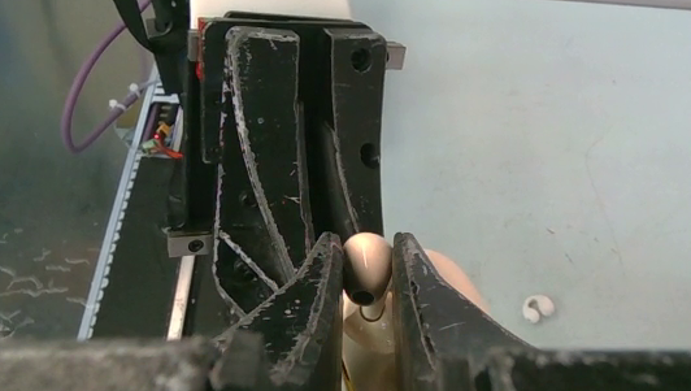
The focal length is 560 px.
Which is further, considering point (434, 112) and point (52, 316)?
point (434, 112)

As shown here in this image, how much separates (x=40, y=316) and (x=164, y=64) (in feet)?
0.911

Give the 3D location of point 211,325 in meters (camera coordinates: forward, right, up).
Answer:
(0.467, -0.110, -0.106)

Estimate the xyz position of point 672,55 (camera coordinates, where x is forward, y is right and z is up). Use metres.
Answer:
(0.673, 0.409, 0.176)

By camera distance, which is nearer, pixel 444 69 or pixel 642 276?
pixel 642 276

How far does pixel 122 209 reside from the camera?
517 mm

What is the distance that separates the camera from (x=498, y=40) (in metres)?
0.668

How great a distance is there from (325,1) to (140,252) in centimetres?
35.9

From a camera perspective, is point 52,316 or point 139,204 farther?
point 139,204

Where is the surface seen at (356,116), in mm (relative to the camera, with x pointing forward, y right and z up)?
(188, 4, 27)

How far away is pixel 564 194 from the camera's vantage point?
1.818 feet

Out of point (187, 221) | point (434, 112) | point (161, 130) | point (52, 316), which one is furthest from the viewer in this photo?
point (434, 112)

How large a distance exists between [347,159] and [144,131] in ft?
1.414

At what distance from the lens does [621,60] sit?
0.663 meters

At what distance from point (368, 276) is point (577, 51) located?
632 mm

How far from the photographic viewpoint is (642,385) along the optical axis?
1.28 inches

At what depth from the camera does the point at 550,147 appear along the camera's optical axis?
585 millimetres

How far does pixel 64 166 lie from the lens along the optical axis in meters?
0.539

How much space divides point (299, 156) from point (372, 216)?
0.031m

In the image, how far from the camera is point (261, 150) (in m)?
0.178

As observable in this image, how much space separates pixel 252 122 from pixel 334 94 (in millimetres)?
29

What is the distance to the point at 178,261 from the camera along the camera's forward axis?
0.493 metres

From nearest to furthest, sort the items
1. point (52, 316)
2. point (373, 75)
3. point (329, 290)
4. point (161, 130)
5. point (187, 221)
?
point (329, 290) → point (373, 75) → point (187, 221) → point (52, 316) → point (161, 130)
